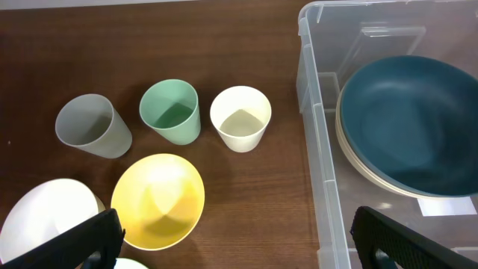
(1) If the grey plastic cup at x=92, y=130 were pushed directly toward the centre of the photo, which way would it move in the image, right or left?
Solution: right
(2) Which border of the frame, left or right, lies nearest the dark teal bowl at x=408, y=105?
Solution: right
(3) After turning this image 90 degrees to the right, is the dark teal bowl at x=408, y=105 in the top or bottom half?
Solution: bottom
